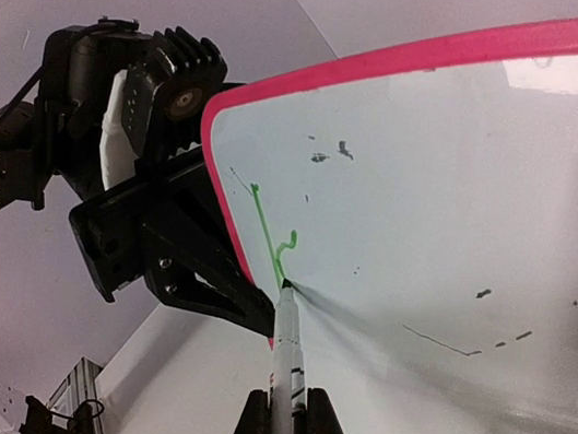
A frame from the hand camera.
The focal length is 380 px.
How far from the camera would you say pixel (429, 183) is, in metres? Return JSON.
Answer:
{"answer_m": 0.082}
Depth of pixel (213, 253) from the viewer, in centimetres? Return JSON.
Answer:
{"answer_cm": 17.2}
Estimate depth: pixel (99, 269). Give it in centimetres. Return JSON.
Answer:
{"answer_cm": 17.7}
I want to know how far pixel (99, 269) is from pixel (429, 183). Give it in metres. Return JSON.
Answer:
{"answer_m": 0.165}
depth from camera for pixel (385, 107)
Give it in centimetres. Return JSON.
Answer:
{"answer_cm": 7.8}
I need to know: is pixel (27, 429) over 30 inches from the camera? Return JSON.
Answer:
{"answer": false}
